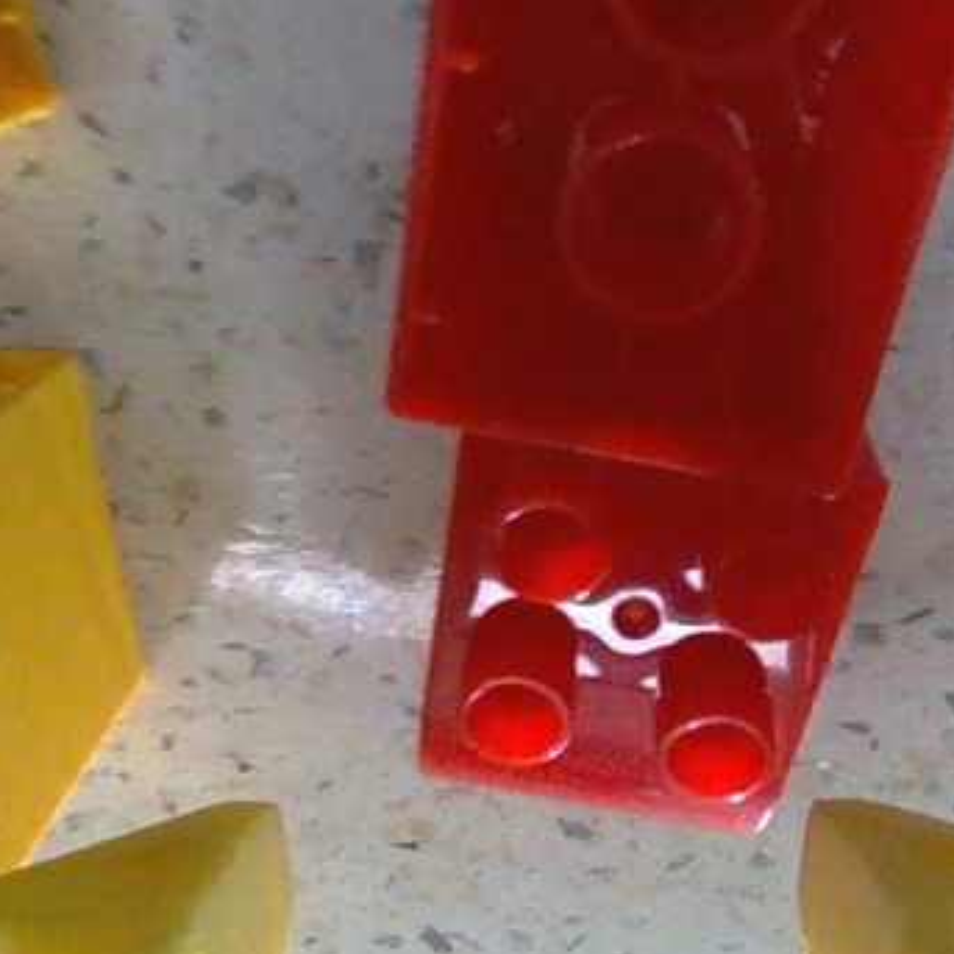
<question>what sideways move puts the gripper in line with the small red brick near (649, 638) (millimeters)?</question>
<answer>right: 8 millimetres</answer>
